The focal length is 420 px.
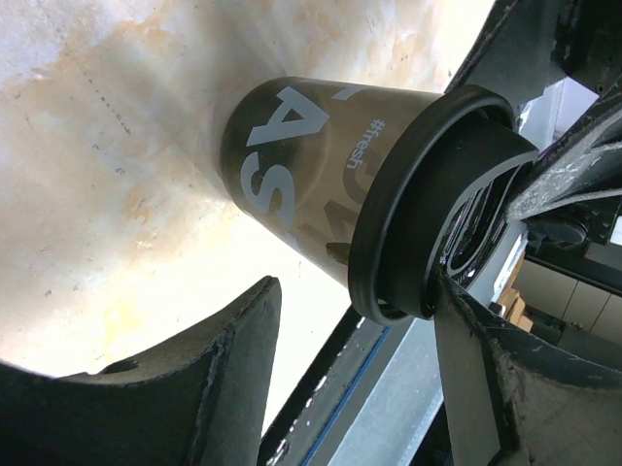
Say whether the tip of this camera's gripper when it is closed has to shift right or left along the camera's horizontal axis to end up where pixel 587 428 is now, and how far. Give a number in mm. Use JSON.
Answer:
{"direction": "right", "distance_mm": 18}

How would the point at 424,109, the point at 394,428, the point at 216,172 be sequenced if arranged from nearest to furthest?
the point at 424,109, the point at 216,172, the point at 394,428

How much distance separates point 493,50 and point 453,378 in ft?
0.43

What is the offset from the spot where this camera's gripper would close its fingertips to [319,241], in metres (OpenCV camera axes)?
(-0.012, -0.017, -0.004)

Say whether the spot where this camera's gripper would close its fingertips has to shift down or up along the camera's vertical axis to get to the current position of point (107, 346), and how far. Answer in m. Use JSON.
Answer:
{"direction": "down", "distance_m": 0.027}

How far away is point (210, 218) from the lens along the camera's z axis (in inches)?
7.65

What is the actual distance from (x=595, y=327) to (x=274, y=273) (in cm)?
474.5

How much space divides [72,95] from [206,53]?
50 mm

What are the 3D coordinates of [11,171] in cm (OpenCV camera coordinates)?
(-8.7, -1.8, 13.0)

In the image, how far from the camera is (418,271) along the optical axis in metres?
0.12

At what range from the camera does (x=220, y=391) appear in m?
0.09

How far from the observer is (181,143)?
169mm

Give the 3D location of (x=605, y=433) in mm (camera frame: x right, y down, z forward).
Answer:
(36, 24, 47)

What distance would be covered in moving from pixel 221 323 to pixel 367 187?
5.7 centimetres

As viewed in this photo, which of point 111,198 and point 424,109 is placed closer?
point 424,109

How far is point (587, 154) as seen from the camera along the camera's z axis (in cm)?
13.4

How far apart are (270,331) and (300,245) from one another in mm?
38

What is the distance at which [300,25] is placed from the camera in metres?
0.19

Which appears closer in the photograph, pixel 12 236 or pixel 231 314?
pixel 231 314

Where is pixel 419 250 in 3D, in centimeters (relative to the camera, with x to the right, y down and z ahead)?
(3.2, 0.5, 12.1)

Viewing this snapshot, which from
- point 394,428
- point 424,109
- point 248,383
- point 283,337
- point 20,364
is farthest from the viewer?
point 394,428

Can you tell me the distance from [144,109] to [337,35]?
10.9 cm

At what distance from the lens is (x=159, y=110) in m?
0.16

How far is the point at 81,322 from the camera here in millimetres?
166

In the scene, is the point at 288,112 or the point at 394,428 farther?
the point at 394,428

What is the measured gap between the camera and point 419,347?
53.3 centimetres

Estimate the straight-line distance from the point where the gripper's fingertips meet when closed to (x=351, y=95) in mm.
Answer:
69
